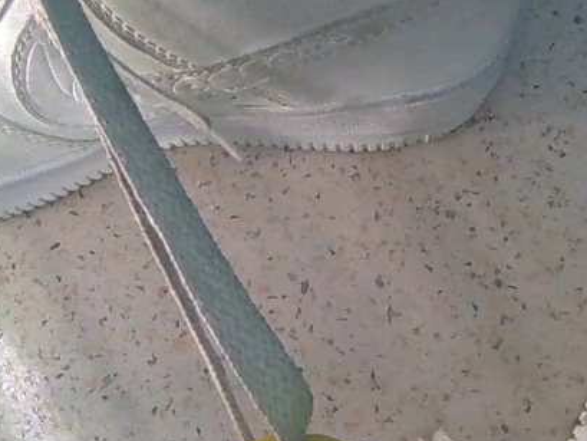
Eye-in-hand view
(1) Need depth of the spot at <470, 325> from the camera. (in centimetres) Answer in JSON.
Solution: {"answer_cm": 19.1}
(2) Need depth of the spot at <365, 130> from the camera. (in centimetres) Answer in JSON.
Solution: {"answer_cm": 19.3}
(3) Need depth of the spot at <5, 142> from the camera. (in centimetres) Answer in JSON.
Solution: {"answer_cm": 17.4}
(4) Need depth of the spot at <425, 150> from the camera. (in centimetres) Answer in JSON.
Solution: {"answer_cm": 20.8}
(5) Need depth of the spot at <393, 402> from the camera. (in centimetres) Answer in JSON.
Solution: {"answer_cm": 18.8}
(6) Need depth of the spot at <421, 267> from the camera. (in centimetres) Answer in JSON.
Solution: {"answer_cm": 19.8}
